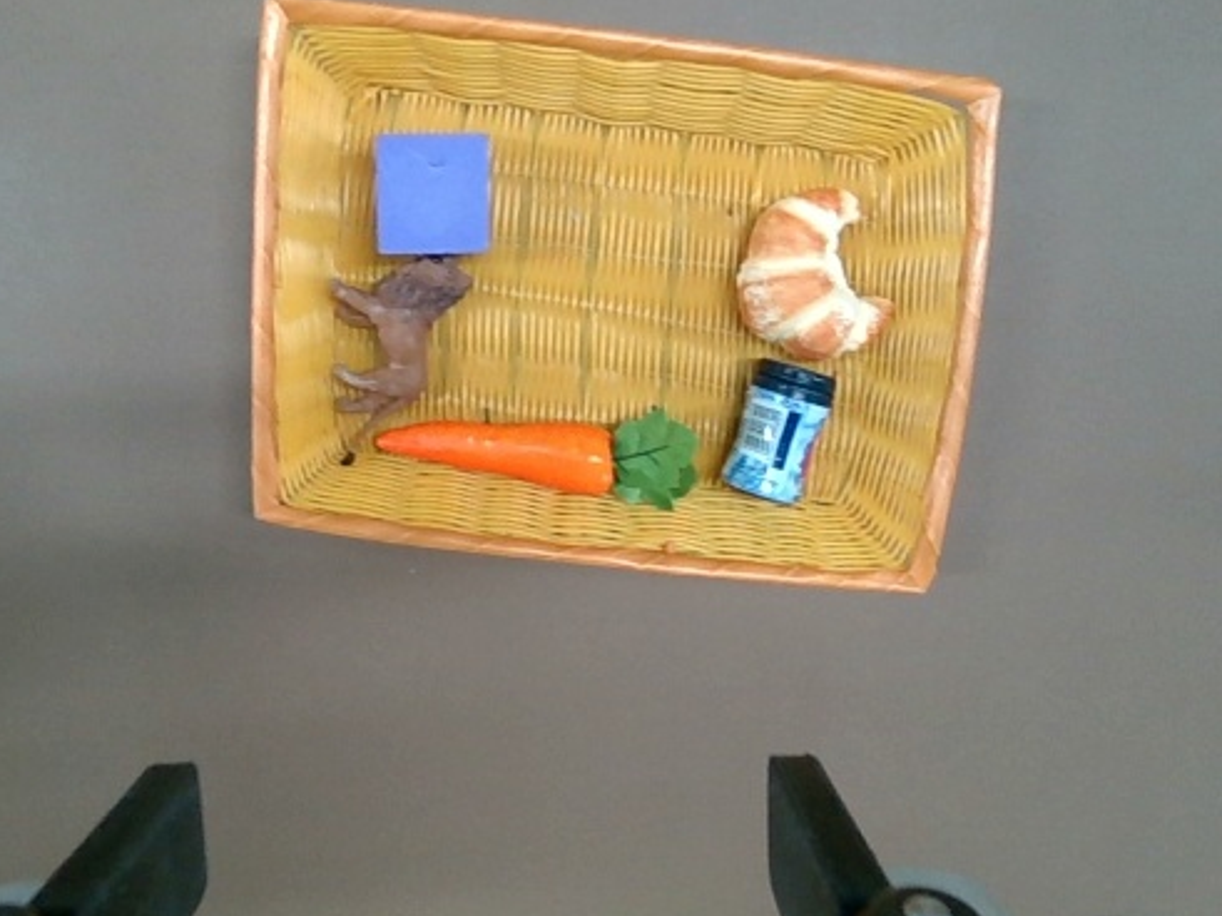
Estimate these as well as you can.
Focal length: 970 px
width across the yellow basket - 27.7cm
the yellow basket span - 39.0cm
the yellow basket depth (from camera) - 55.9cm
